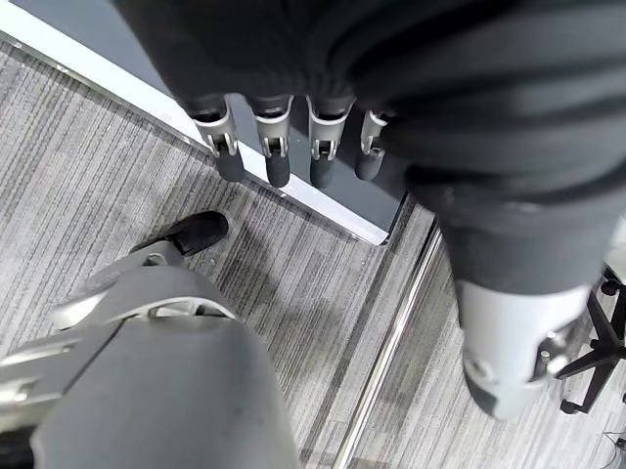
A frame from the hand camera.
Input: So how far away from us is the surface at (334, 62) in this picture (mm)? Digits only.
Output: 63
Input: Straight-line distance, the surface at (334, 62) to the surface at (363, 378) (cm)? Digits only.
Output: 81.0
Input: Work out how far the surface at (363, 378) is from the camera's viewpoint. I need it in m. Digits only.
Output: 0.780
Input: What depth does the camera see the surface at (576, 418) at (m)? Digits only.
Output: 1.190
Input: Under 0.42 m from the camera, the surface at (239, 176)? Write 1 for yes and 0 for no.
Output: 1
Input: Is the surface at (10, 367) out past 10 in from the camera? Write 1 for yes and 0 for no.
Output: 0
